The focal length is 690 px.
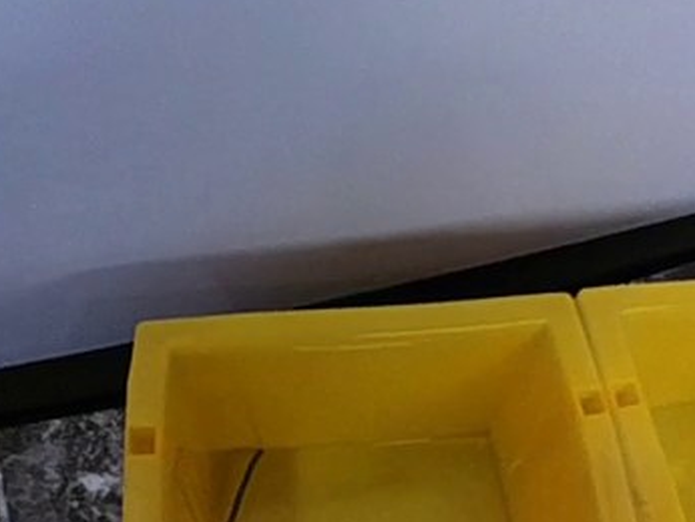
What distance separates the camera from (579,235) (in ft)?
1.043

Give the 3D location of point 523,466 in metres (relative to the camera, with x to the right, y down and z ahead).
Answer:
(0.054, 0.065, 0.205)

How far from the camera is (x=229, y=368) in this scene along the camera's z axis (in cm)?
18.1

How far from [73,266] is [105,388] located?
0.176 ft

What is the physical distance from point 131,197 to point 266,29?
0.241 ft

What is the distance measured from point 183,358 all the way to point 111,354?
115 mm

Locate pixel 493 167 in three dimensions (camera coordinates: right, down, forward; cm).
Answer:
(5.6, -3.6, 25.9)

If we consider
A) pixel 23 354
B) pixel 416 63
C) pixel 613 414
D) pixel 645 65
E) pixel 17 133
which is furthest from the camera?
pixel 23 354

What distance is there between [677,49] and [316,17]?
5.66 inches

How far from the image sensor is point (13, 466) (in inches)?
8.95

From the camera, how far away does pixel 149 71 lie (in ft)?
0.600

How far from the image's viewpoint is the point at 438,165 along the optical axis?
0.249 m

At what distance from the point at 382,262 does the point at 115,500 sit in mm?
142

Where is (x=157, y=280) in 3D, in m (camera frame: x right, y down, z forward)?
(-0.072, 0.008, 0.255)

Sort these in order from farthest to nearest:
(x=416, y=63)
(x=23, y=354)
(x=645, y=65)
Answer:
(x=23, y=354)
(x=645, y=65)
(x=416, y=63)

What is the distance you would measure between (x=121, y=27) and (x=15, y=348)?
0.153 m

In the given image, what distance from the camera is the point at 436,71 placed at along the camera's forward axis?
0.700 ft

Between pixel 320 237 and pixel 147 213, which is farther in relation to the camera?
pixel 320 237

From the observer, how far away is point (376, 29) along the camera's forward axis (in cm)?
19.3

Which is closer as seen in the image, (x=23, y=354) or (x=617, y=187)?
(x=23, y=354)

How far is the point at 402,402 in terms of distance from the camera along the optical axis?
0.208 m

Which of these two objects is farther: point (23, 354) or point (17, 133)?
point (23, 354)

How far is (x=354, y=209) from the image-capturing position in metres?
0.255
